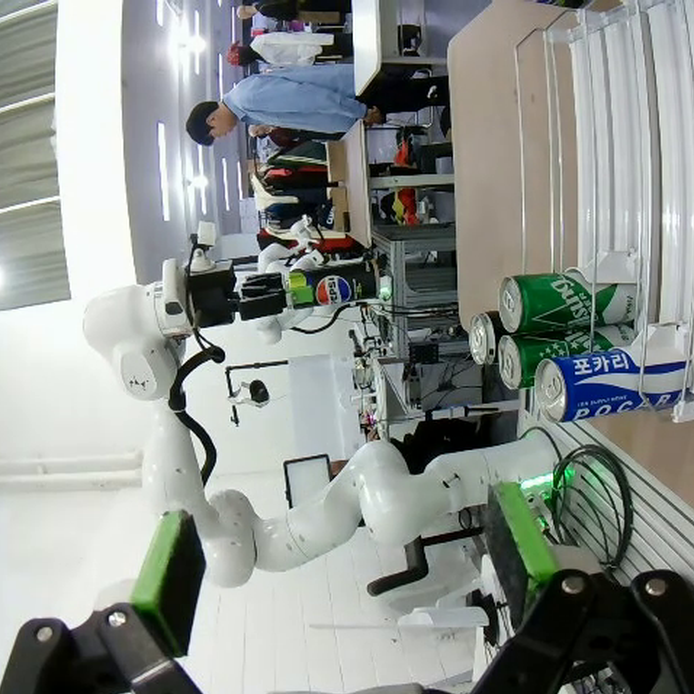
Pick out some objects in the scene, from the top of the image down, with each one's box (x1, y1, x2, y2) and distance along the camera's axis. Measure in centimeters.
- green soda can: [499, 270, 636, 334], 44.4 cm
- green soda can: [498, 325, 636, 389], 46.3 cm
- blue Pocari can: [534, 348, 688, 422], 38.1 cm

